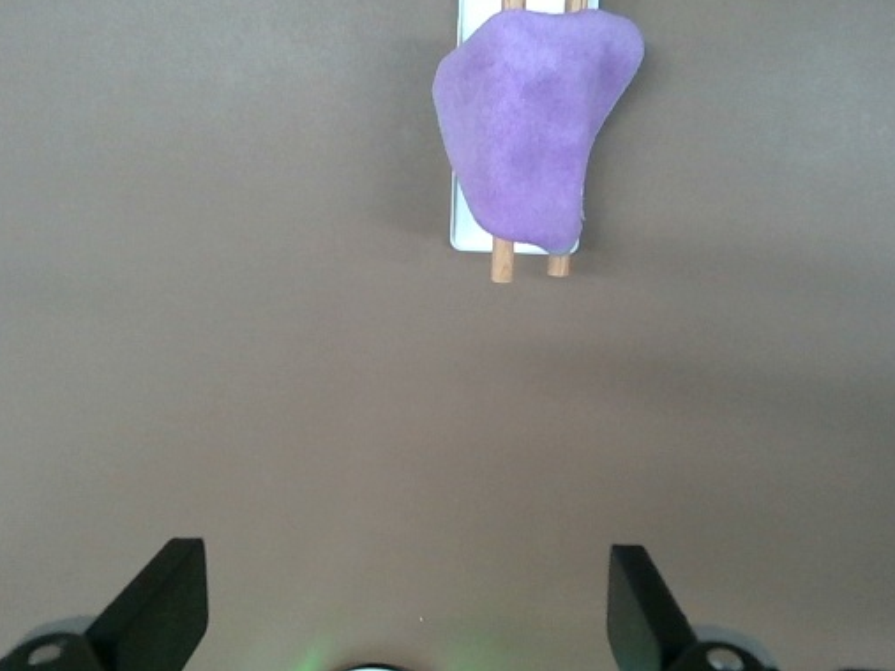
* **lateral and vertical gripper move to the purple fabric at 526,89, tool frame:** right by 5 centimeters; up by 18 centimeters
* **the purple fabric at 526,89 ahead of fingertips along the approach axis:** 26 centimeters
